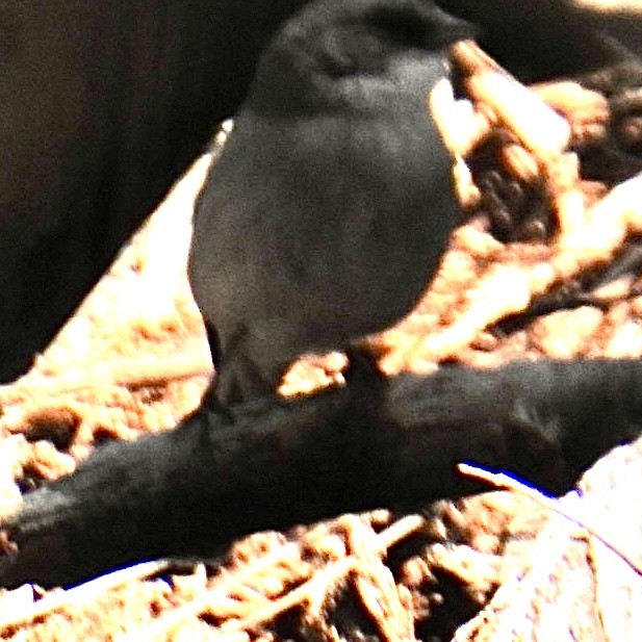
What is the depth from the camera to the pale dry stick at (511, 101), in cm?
302.2
